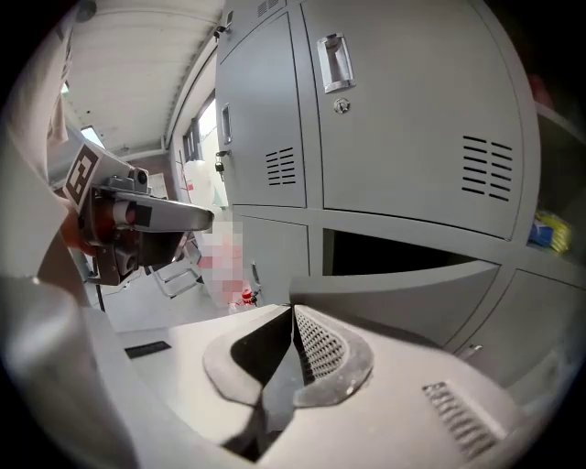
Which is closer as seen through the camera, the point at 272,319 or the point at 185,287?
the point at 272,319

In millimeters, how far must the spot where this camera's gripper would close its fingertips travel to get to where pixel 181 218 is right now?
120

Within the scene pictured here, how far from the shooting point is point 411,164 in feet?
0.38

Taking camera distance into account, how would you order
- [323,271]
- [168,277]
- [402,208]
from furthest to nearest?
[168,277] > [323,271] > [402,208]

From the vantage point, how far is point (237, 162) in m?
0.30

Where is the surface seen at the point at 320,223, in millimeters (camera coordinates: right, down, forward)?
(42, -15, 220)

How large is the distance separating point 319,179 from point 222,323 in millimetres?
200

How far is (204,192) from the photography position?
1.27m

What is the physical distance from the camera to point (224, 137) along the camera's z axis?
303mm

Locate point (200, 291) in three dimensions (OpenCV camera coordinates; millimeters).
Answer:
(-1078, 675, 1353)

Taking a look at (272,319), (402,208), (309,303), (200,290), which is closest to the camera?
(272,319)

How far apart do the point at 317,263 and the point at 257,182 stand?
20.6cm

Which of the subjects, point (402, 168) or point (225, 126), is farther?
point (225, 126)

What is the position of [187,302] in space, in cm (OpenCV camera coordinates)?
(-117.0, 76.6, 121.1)

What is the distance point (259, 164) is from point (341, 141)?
16.8 centimetres

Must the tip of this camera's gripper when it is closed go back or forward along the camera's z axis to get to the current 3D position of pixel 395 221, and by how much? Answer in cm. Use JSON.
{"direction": "forward", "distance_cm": 4.2}

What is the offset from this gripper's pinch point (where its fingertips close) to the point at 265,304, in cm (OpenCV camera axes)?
(-9.7, 21.4, 37.4)

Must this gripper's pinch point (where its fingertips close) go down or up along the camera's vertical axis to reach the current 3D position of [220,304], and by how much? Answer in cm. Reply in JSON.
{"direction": "down", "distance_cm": 62.5}

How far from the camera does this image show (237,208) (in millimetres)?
369

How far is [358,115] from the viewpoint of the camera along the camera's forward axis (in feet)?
0.42

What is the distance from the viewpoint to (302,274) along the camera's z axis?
0.953 ft

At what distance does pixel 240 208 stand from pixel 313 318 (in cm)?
34.1

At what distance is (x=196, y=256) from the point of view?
2.12m

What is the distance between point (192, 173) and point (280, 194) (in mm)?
1399

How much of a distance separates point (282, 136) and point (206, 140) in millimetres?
2838

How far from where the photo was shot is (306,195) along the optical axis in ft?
0.72

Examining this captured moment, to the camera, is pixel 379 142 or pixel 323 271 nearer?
pixel 379 142
